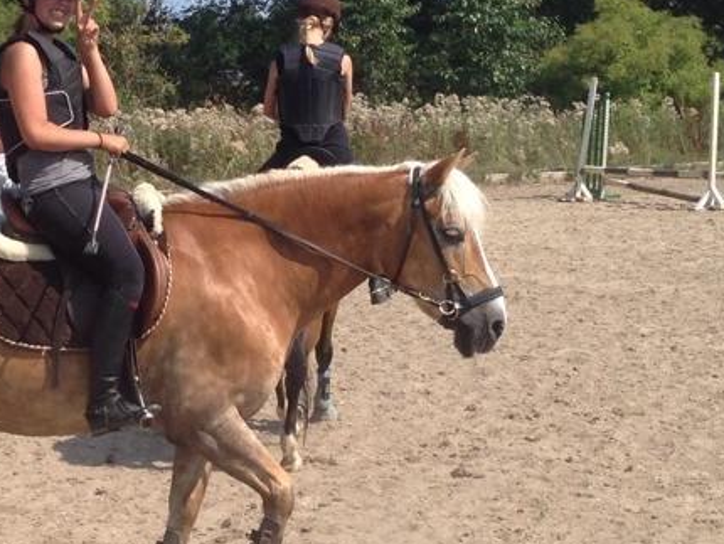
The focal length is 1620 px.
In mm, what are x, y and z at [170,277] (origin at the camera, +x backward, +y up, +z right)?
(-6041, -18, -718)

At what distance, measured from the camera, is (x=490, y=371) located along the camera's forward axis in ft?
36.0

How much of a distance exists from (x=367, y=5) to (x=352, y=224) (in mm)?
36294

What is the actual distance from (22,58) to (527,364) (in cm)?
606

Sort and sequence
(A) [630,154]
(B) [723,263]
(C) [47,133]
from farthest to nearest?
(A) [630,154]
(B) [723,263]
(C) [47,133]

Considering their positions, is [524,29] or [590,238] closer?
[590,238]

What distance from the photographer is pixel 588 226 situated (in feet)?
63.3

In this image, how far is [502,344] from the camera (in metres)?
11.8

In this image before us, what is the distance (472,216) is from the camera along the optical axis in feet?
20.7

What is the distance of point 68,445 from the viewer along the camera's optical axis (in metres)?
9.17

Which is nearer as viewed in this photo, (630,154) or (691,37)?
(630,154)

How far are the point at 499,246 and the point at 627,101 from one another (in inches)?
614

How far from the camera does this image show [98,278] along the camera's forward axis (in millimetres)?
5858

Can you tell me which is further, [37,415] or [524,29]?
[524,29]

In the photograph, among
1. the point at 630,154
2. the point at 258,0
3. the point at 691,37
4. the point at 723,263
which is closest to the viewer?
the point at 723,263

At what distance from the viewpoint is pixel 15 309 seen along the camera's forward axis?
5.90m

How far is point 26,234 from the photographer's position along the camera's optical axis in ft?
19.6

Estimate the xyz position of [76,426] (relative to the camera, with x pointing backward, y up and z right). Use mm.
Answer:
(-6110, -593, -1092)

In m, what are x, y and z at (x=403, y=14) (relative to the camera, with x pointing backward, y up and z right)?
(-41.40, 6.52, 1.02)

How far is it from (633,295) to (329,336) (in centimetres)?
531

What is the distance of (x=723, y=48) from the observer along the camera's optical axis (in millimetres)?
45570

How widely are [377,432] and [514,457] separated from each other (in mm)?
984

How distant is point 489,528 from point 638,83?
90.8 ft
